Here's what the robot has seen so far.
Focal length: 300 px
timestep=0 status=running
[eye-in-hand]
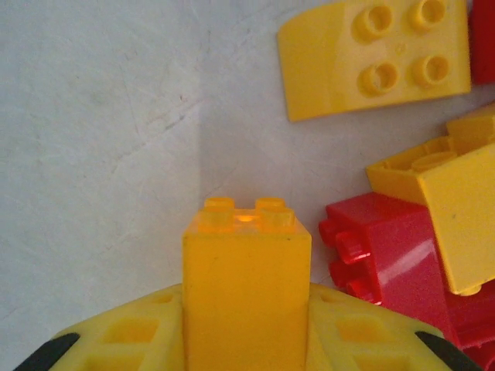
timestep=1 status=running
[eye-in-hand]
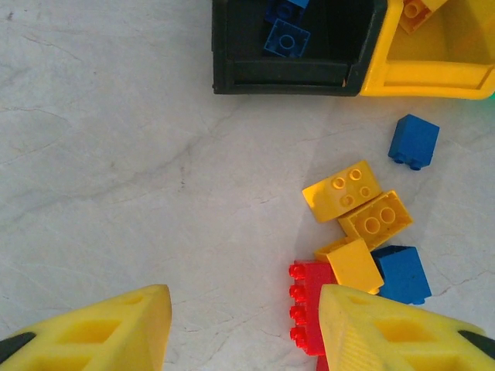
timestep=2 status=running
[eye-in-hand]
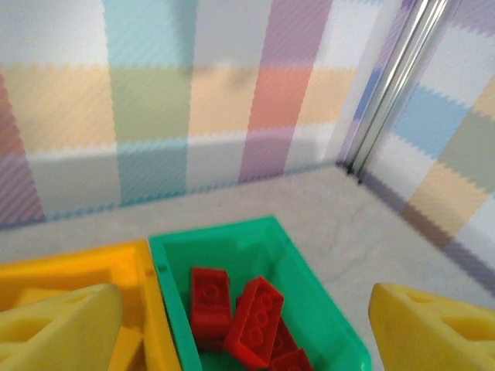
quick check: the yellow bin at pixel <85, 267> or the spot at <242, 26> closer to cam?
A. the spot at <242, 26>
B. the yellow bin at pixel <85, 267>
B
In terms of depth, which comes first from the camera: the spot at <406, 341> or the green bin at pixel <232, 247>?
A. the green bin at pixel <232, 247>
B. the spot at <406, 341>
B
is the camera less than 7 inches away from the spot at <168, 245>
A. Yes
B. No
B
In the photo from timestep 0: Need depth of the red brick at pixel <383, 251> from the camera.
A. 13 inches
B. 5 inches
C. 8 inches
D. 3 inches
D
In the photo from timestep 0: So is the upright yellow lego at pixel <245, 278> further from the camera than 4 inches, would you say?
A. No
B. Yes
A
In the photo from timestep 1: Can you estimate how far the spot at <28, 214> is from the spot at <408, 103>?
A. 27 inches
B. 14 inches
B
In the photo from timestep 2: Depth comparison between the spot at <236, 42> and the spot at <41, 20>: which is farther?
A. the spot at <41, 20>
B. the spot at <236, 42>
B
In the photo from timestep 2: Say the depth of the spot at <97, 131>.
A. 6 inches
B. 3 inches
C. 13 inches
C
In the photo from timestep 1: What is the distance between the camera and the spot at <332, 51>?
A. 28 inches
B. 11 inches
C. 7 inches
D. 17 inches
B
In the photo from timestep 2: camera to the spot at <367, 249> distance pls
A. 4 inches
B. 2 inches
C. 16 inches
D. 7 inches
C
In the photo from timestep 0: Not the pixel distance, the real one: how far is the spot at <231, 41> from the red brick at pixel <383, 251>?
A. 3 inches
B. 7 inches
A
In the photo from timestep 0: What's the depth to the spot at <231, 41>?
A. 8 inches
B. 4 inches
B
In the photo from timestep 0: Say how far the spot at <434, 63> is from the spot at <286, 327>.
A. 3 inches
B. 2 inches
A
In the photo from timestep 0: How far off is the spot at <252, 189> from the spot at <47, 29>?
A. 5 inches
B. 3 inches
B
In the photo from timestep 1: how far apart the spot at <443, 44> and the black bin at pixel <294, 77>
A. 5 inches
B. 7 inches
B
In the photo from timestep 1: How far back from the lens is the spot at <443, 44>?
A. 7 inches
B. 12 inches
B
